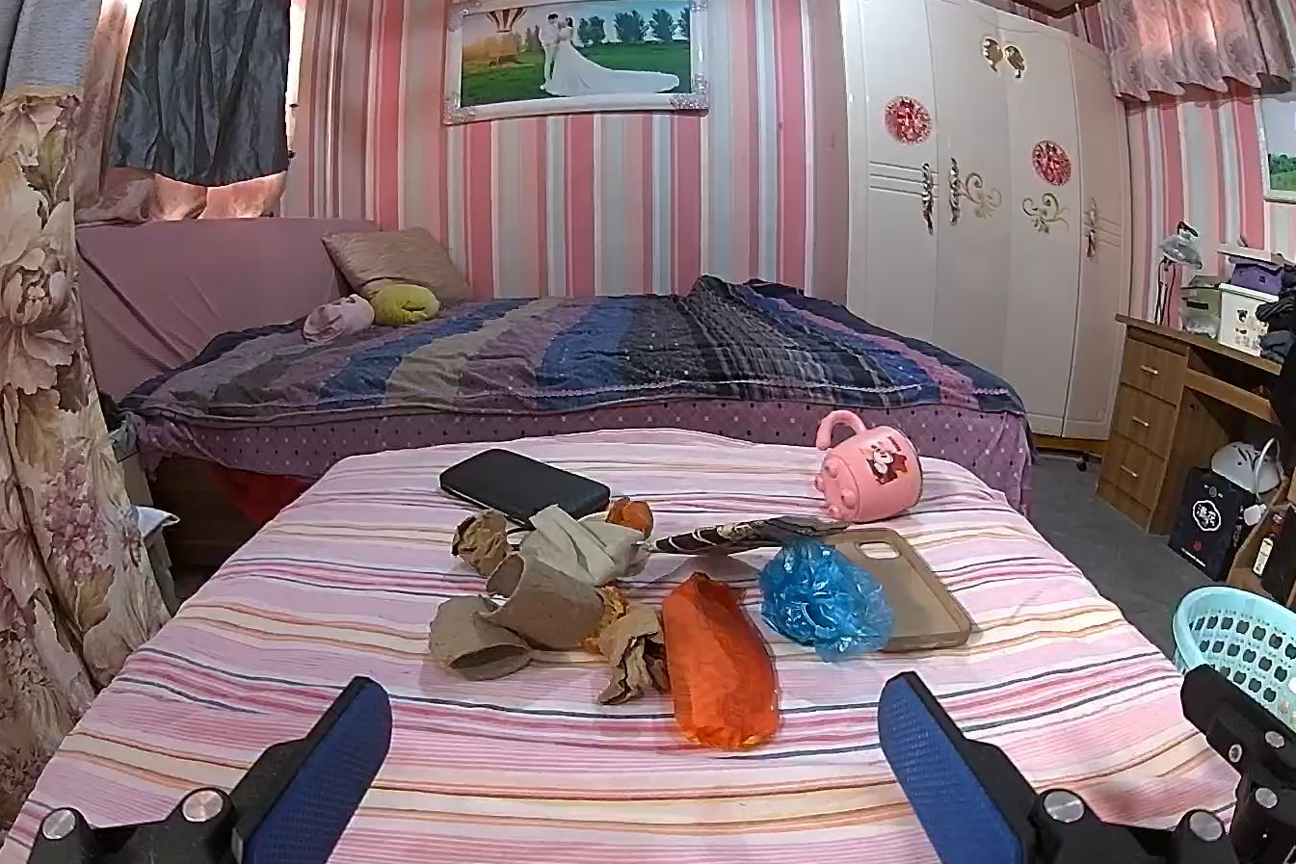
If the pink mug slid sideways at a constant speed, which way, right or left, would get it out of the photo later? left
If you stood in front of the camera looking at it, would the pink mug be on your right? no
